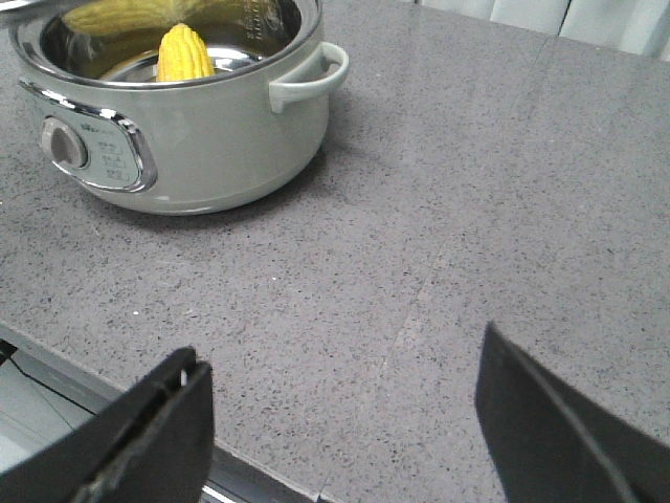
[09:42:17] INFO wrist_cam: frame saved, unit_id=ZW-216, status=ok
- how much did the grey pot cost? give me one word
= unknown
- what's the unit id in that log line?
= the unit id is ZW-216.
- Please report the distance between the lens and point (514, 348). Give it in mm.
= 107
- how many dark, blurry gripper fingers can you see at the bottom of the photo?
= two of them
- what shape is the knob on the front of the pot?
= round
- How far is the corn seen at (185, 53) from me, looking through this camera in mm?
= 443
